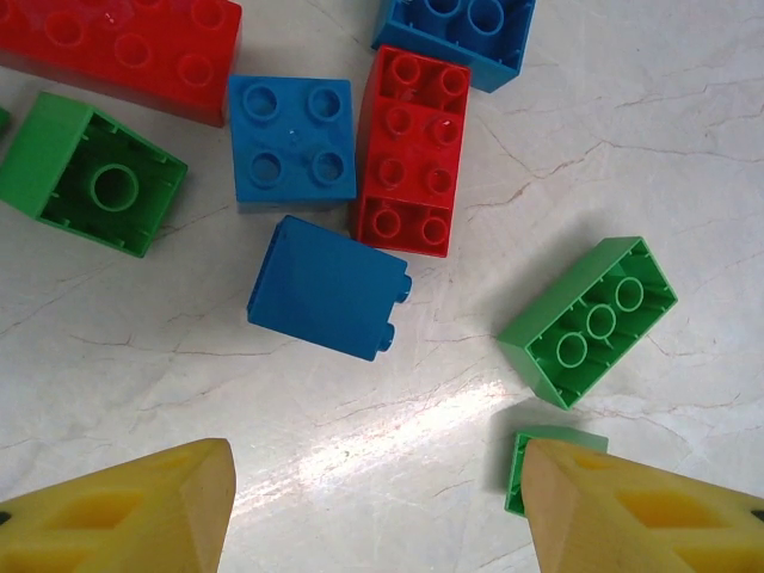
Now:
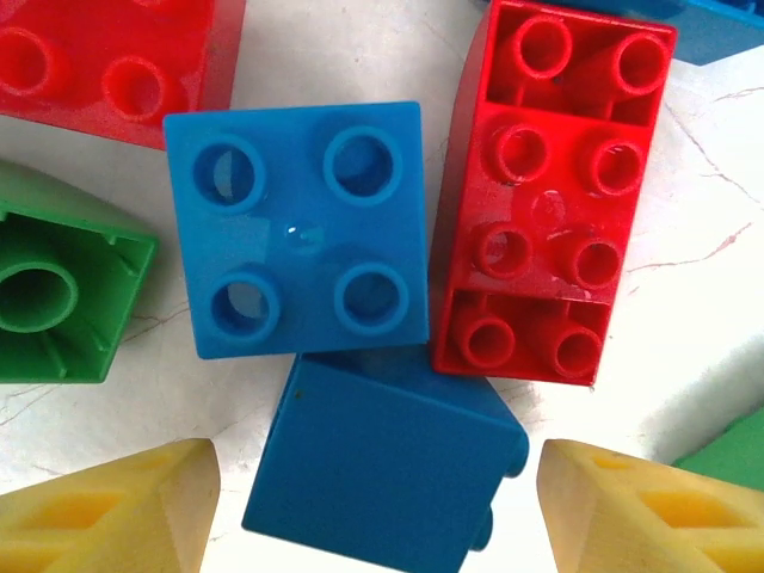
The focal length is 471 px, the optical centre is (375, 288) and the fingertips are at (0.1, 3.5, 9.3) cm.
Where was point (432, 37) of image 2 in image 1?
[348, 68]
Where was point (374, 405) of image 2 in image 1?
[326, 243]
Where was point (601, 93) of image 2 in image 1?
[437, 98]
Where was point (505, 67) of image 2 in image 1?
[388, 79]
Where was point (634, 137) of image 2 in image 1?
[455, 118]
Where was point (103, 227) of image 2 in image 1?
[161, 150]
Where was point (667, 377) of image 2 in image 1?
[494, 275]
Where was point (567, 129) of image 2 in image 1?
[421, 112]
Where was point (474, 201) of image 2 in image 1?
[375, 145]
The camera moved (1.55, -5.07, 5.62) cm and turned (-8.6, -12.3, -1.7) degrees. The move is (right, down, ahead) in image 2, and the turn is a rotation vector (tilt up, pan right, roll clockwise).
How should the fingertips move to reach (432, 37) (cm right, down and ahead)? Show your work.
In image 1: (348, 68)
Lens distortion: small
With the camera's turn undone = (348, 68) rotated by (8.6, 12.3, 1.7) degrees = (460, -28)
Shift in y = -28 - 37 = -65 px
Pixels from centre = -28 - 288 = -316 px
Depth = (focal length * move down - pixels from centre * move ahead) / shift = (471 * (-5.07) - (-316) * 5.62) / (-65) = (-2387.97 - (-1775.92)) / (-65) = -612.05 / (-65) = 9.4 cm
Right of the camera = (x - centre x) * depth / focal length = (432 - 375) * 9.4 / 471 = 1.1 cm
Down from the camera = (y - centre y) * depth / focal length = (37 - 288) * 9.4 / 471 = -5.0 cm
From the fingertips = (right, down, depth) - fingertips = (1.1, -5.0, 9.4) - (0.1, 3.5, 9.3) = (1.0, -8.5, 0.1) cm
Would closing now pinch that exact spot? no
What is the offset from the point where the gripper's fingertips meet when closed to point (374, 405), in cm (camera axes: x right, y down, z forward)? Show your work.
In image 1: (326, 243)
Lens distortion: small
With the camera's turn undone = (326, 243) rotated by (8.6, 12.3, 1.7) degrees = (430, 170)
Shift in y = 170 - 405 = -235 px
Pixels from centre = 170 - 288 = -118 px
Depth = (focal length * move down - pixels from centre * move ahead) / shift = (471 * (-5.07) - (-118) * 5.62) / (-235) = (-2387.97 - (-663.16)) / (-235) = -1724.81 / (-235) = 7.3 cm
Right of the camera = (x - centre x) * depth / focal length = (374 - 375) * 7.3 / 471 = 0.0 cm
Down from the camera = (y - centre y) * depth / focal length = (405 - 288) * 7.3 / 471 = 1.8 cm
From the fingertips = (right, down, depth) - fingertips = (0.0, 1.8, 7.3) - (0.1, 3.5, 9.3) = (-0.1, -1.7, -2.0) cm
Would closing now pinch that exact spot? no
